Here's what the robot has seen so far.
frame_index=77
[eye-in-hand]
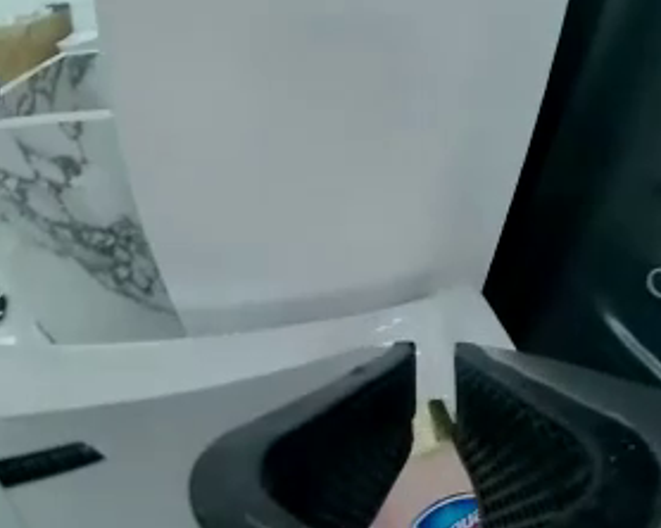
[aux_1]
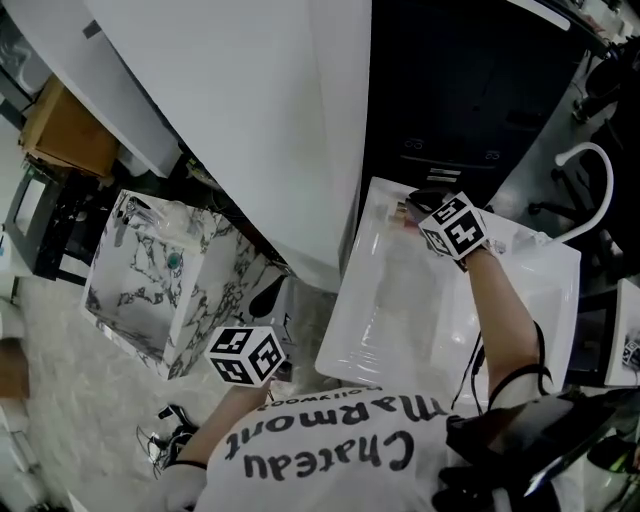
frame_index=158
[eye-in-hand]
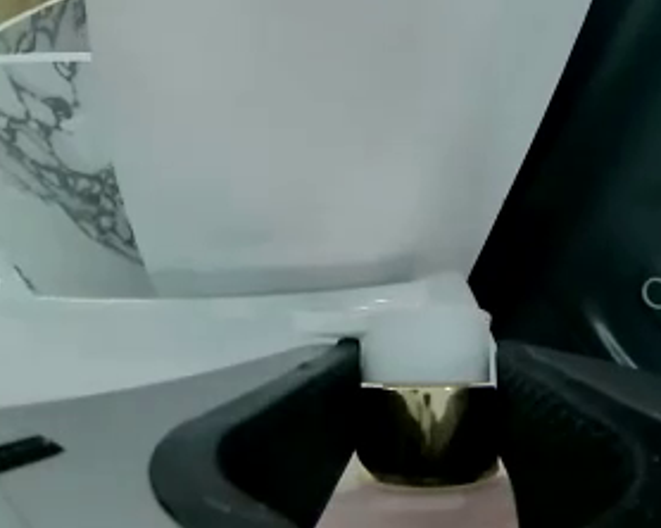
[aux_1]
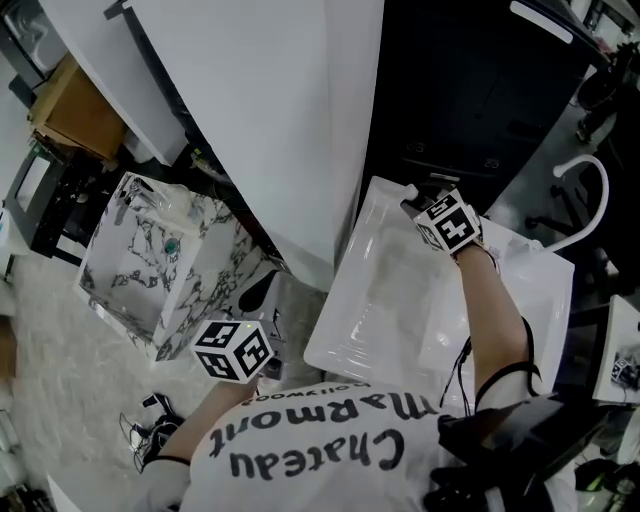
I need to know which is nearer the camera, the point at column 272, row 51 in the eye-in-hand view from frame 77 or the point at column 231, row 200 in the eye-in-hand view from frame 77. point at column 272, row 51 in the eye-in-hand view from frame 77
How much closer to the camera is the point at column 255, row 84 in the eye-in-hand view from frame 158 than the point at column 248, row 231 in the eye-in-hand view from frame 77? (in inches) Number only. 2.6
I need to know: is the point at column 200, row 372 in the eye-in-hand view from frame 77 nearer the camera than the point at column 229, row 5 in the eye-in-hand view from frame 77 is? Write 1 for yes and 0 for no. 0
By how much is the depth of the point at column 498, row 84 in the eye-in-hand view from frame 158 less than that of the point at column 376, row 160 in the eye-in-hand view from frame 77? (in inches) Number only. 1.5
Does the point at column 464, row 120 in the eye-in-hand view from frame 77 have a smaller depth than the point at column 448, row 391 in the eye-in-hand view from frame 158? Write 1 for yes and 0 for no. 0
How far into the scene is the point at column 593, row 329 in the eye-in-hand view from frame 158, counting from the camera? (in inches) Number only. 8.9
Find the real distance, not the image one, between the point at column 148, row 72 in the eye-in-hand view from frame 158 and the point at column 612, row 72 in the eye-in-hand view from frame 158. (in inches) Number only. 11.0
